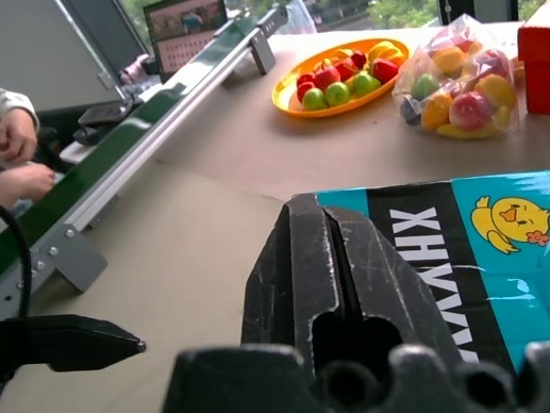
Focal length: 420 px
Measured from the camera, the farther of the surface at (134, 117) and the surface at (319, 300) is the surface at (134, 117).
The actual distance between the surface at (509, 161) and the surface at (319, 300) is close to 35.2 cm.
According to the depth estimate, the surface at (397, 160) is 41.8 cm from the camera.
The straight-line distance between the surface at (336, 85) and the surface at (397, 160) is 15.8 cm.
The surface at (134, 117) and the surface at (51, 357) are 43.6 cm apart.
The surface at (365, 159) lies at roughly 44.1 cm from the camera.
